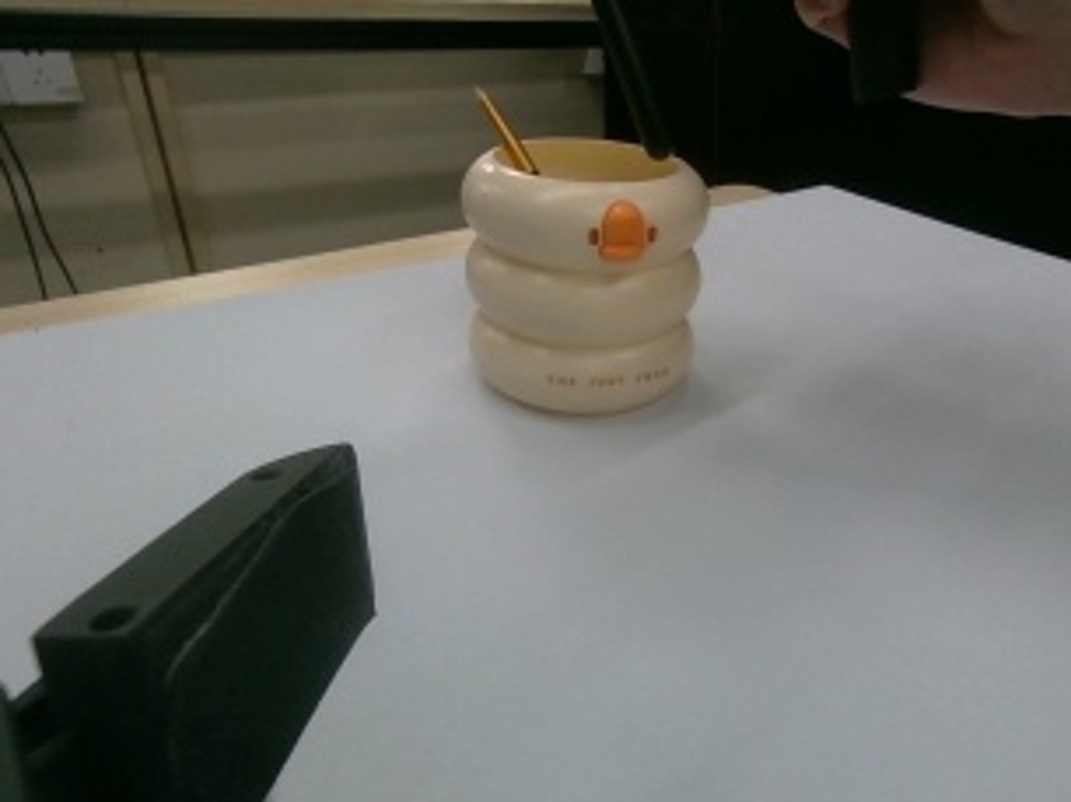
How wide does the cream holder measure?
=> 0.096 m
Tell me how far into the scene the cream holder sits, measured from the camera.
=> It's 0.285 m away.
